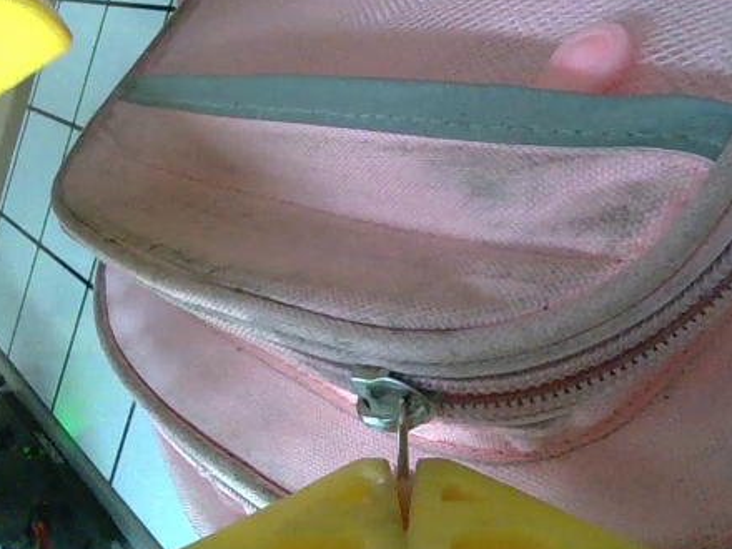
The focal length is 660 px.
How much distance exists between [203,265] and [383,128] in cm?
4.7

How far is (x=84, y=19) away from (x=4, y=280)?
0.233 m

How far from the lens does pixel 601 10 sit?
0.126 metres

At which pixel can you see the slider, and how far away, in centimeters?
(390, 403), 11.1 centimeters

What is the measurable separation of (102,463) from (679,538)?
39.7 centimetres

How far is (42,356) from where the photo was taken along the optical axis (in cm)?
50.6

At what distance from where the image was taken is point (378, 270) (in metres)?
0.119

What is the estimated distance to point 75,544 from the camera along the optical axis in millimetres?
416

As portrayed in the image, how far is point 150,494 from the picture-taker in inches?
15.18

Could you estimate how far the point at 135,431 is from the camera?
1.330ft

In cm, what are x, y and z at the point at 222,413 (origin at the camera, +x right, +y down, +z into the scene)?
(-3.4, 3.3, 15.6)

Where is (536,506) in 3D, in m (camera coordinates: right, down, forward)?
(0.019, 0.026, 0.075)

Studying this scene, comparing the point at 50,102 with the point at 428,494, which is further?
the point at 50,102

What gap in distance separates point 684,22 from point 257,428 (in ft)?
0.393

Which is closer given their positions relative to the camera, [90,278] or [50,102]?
[90,278]

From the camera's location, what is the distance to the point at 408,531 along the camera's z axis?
0.232 ft

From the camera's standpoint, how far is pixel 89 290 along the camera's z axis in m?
0.470

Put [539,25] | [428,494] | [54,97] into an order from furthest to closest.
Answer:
[54,97], [539,25], [428,494]
